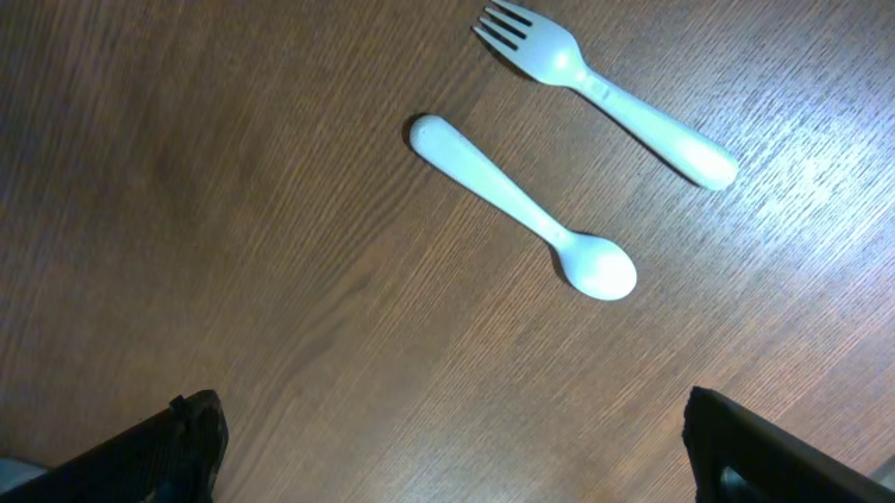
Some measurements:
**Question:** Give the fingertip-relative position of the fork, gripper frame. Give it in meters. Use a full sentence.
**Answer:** To land the fingertips on the fork, translate the gripper 0.045m to the right, 0.070m up and 0.167m forward.

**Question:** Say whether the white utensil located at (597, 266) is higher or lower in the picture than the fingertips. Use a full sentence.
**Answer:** In the picture, the white utensil located at (597, 266) appears higher than the fingertips.

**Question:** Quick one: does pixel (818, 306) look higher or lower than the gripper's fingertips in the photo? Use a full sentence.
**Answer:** Pixel (818, 306) is higher in the photo.

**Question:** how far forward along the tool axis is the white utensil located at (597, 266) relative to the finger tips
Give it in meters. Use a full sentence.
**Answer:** The forward offset of the white utensil located at (597, 266) from the gripper's fingertips along the gripper's pointing direction is 0.160m.

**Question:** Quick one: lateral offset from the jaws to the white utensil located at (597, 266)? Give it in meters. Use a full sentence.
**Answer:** To line the gripper up with the white utensil located at (597, 266), it needs to move 0.087m to the right.

